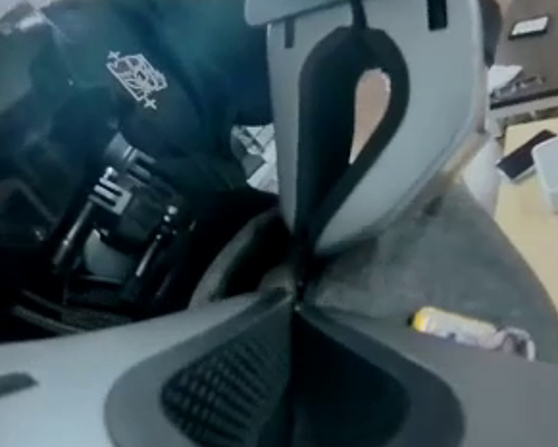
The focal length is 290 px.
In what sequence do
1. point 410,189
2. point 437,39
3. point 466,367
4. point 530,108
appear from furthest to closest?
point 530,108 > point 410,189 > point 437,39 > point 466,367

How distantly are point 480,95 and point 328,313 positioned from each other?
0.078m

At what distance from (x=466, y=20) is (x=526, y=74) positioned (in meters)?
0.958

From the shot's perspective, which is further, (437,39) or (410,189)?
(410,189)

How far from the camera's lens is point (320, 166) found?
0.120 metres

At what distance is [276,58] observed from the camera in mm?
111

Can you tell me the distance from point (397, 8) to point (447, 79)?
0.100 feet

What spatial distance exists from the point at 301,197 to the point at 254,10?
0.088 metres

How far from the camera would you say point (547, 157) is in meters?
0.454

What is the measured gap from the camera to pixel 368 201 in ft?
0.339

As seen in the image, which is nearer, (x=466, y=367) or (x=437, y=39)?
(x=466, y=367)

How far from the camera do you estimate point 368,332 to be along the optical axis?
0.220 feet

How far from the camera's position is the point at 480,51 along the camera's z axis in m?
0.066

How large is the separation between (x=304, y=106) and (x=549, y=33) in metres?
1.133

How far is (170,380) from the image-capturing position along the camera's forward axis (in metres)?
0.049

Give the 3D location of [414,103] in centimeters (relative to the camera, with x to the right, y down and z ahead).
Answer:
(4.5, -3.8, 8.4)

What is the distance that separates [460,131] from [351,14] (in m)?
0.058

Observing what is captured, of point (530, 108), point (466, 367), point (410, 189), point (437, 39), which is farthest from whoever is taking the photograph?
point (530, 108)

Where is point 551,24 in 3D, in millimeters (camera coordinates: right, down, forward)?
(942, -609, 602)

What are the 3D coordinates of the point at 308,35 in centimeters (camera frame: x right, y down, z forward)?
(1.2, -7.3, 9.9)

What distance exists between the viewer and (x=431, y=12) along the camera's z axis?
0.228ft

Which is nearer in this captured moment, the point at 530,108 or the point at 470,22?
the point at 470,22

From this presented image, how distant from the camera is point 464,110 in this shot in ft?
0.243
